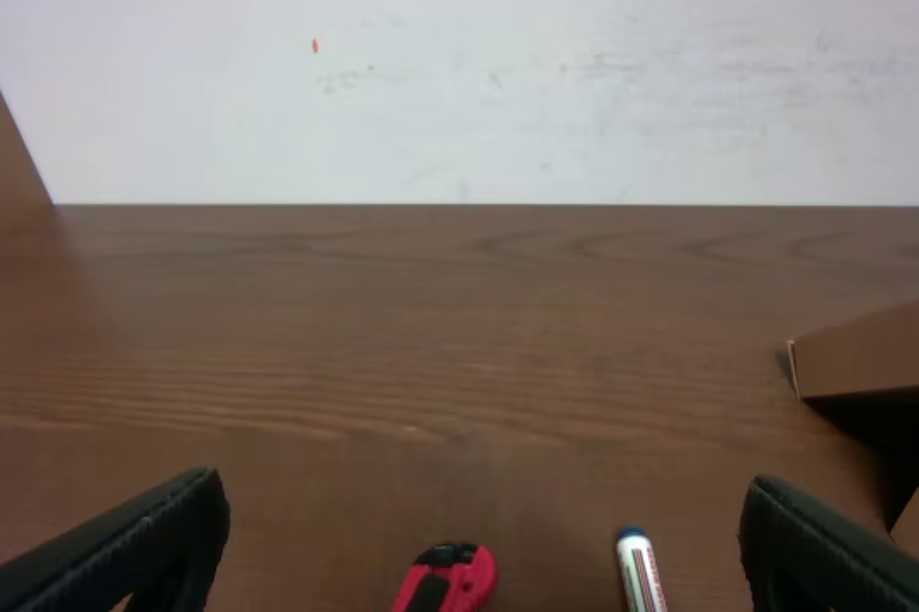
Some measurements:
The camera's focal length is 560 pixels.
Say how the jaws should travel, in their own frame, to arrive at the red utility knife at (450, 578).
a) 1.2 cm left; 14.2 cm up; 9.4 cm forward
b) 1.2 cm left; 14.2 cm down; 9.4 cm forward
b)
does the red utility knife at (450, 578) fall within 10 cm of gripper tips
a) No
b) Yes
a)
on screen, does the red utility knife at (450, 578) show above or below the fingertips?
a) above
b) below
b)
